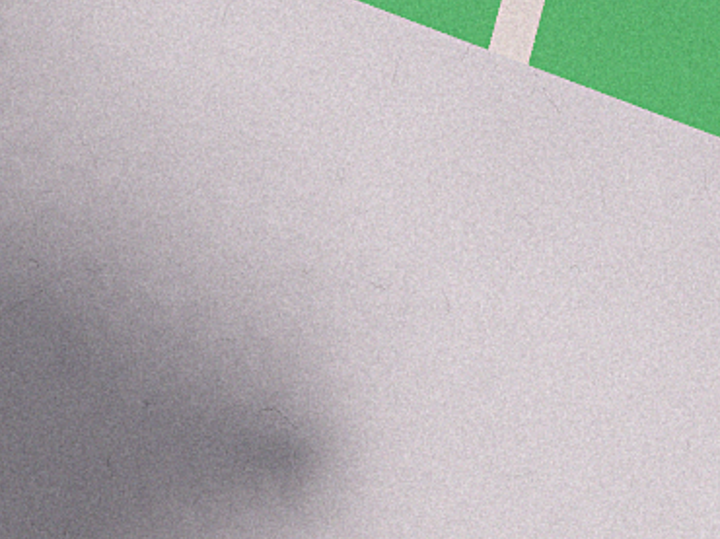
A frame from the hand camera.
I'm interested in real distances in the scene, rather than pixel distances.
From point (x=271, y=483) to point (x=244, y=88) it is 0.06 m.
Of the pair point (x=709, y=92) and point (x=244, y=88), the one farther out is point (x=709, y=92).
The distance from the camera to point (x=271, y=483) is 0.16 m.
